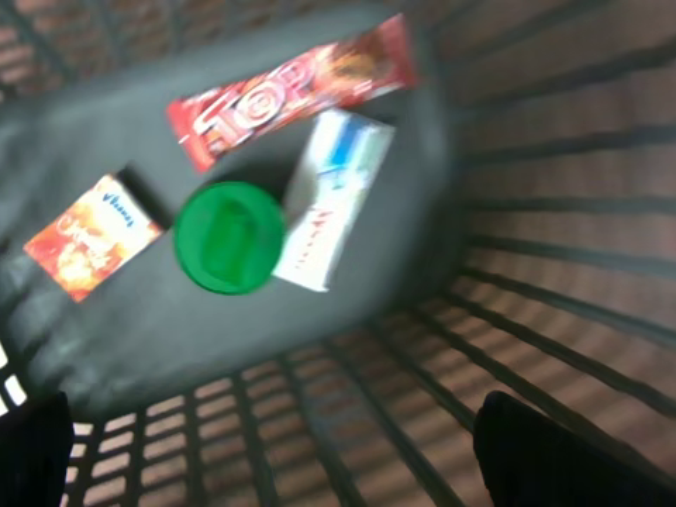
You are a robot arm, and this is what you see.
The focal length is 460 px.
If this camera image were flipped horizontally twice, which side of the red snack bar located at (344, 72) would the orange-red snack wrapper located at (103, 231) be on: left or right?
left
Suppose a robot drags the orange-red snack wrapper located at (103, 231) a little to the left. Relative to the image, is that away from the centre or toward the centre?
away from the centre
